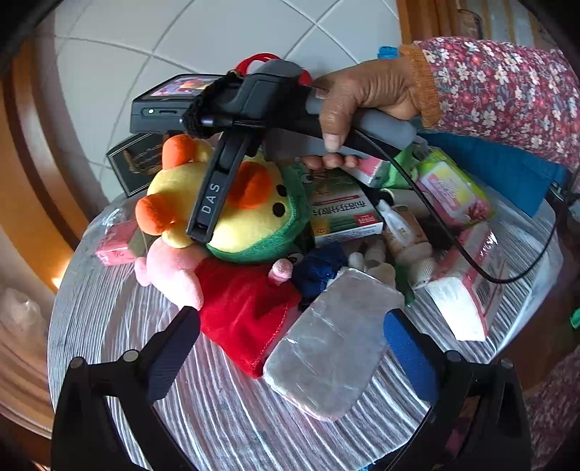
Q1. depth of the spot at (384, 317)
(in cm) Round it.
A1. 11cm.

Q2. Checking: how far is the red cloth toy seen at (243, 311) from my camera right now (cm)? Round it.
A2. 16cm.

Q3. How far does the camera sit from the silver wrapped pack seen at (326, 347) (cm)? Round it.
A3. 10cm.

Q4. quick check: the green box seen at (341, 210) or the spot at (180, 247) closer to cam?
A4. The spot at (180, 247).

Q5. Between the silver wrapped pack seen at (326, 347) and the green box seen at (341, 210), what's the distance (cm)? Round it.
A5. 18cm.

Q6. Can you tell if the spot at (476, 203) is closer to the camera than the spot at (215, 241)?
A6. Nope.

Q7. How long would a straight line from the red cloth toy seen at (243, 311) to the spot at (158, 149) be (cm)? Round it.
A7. 55cm.

